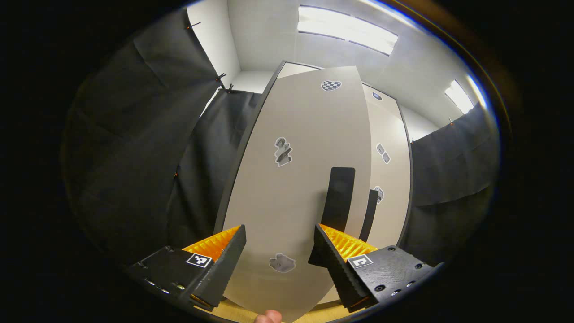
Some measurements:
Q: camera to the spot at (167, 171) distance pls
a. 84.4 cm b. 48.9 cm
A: b.
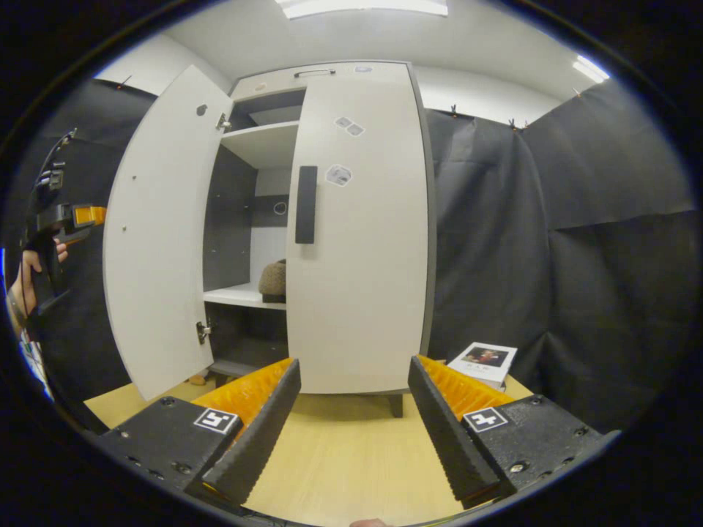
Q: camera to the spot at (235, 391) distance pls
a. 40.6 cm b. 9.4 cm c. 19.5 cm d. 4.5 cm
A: b.
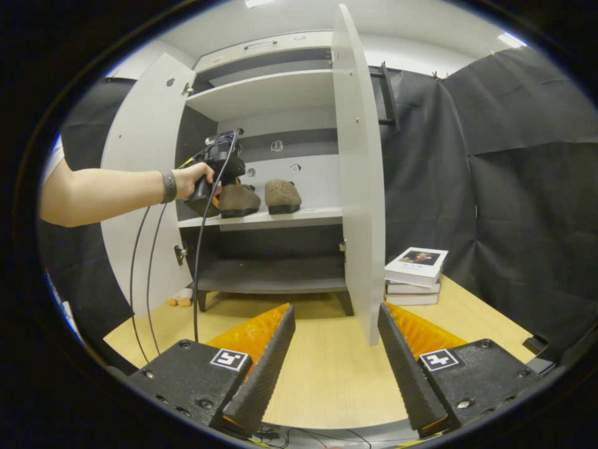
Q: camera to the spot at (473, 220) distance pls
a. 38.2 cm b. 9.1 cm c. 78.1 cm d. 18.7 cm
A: c.
